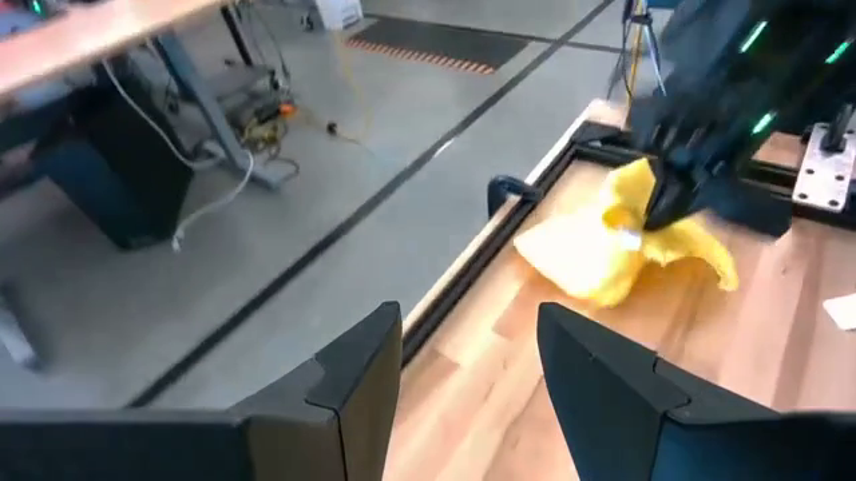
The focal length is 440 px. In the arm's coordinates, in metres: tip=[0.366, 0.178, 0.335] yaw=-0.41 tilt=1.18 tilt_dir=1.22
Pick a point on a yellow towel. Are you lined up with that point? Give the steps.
Yellow towel: at (590, 249)
Where the gripper would land, going straight down: below the image
Error right in the image ≈ 0.139 m
Error up in the image ≈ 0.312 m
Image right, in the arm's axes = (cos(yaw), sin(yaw)) = (cos(-0.41), sin(-0.41)) = (0.917, -0.399)
Image up, in the arm's axes = (-sin(yaw), cos(yaw)) = (0.399, 0.917)
Move = error right × image right + error up × image up = 0.139 × (0.917, -0.399) + 0.312 × (0.399, 0.917) = (0.252, 0.231) m
Target = tip + move = (0.366, 0.178) + (0.252, 0.231) = (0.618, 0.409) m
Length of the move = √(0.252² + 0.231²) = 0.342 m
Lined up (within 0.02 m)? 0.342 ≥ 0.02, so no
